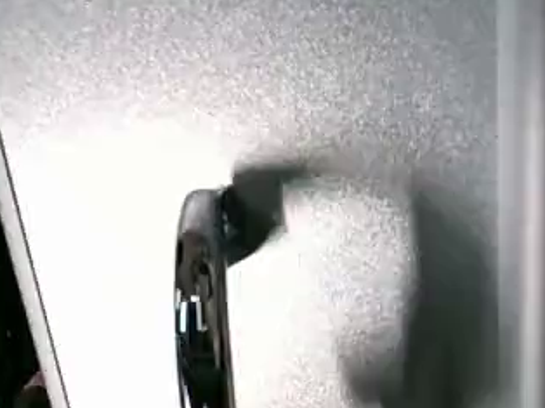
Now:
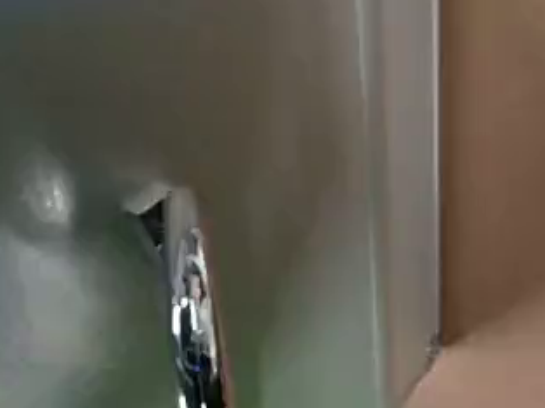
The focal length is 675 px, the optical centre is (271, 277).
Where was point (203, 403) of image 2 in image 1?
moved
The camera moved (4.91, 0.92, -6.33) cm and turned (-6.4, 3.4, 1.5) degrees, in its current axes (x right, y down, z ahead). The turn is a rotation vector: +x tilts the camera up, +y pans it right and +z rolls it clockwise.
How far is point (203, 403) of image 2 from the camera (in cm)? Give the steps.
Match in image 1: it moved, so can't triangulate
Estimated depth ≈ 14.1 cm
